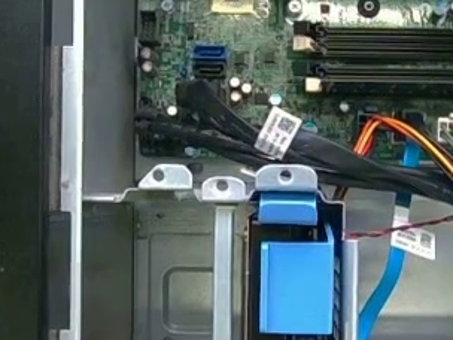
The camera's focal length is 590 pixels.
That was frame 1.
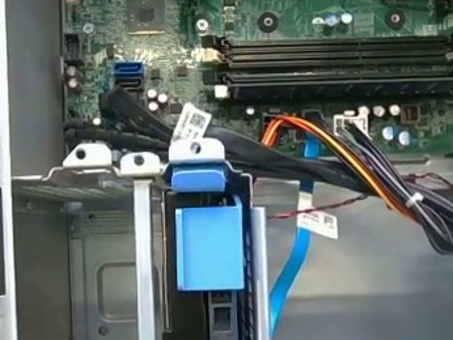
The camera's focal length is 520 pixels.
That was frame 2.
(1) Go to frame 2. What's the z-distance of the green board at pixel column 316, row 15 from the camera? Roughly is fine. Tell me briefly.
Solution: Estimated at 32 centimetres.
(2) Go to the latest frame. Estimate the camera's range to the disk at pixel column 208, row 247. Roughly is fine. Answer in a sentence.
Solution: It's about 16 centimetres away.
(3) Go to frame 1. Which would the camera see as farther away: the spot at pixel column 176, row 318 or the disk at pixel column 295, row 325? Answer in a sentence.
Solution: I think the spot at pixel column 176, row 318.
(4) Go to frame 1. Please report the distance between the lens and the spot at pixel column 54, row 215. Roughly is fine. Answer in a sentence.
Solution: It's roughly 16 centimetres from the lens.
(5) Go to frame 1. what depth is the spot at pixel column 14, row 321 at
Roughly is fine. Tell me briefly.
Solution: Close to 16 centimetres.
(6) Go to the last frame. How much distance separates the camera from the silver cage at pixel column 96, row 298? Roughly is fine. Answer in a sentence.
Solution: It's about 31 centimetres away.
